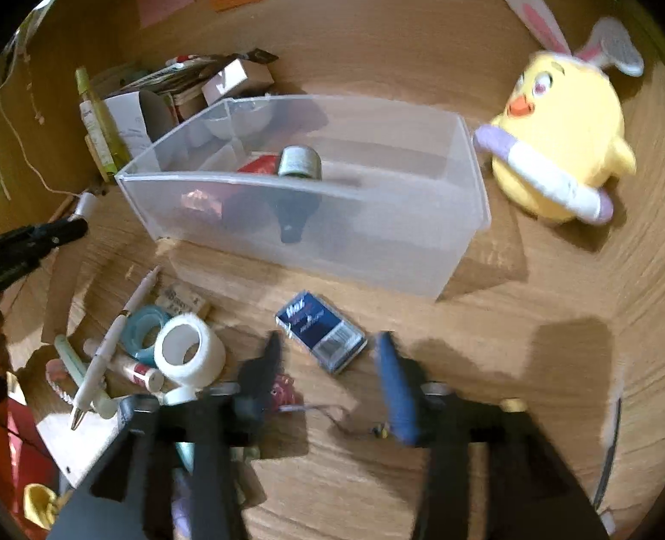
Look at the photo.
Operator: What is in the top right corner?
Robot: It is a yellow plush chick with bunny ears.
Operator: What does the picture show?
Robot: A robot gripper is over a cluttered wooden surface with a clear plastic bin, stationery and a plush toy.
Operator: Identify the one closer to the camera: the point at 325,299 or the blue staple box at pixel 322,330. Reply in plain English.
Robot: Closer: the blue staple box at pixel 322,330
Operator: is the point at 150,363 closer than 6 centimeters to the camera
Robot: no
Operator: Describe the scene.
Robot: A clear plastic bin with a few items inside sits on a wood-grain surface, with a small dark blue box in front of it. To the left is a clutter of pens, rolls of tape and other small things, and a yellow plush toy with bunny ears is at the upper right. Two dark gripper fingers reach in from the bottom.
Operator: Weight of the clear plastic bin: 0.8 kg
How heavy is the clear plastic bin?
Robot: The clear plastic bin weighs 0.8 kg.
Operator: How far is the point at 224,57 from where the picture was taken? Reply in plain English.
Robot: Depth: 23.9 centimeters.
